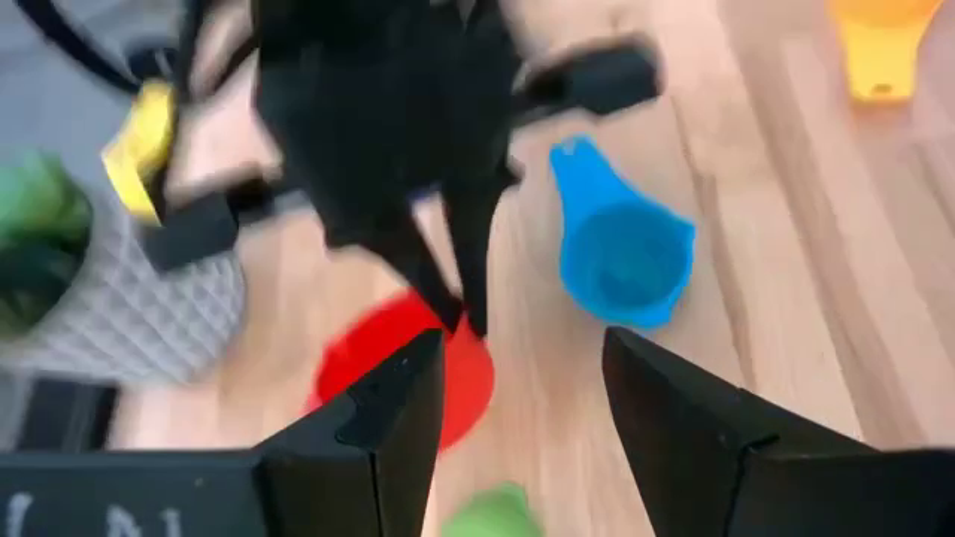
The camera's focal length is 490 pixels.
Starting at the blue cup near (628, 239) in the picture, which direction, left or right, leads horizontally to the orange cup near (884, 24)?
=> right
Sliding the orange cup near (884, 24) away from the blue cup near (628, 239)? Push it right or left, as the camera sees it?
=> right
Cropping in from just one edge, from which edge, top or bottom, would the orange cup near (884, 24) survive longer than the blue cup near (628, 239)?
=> bottom
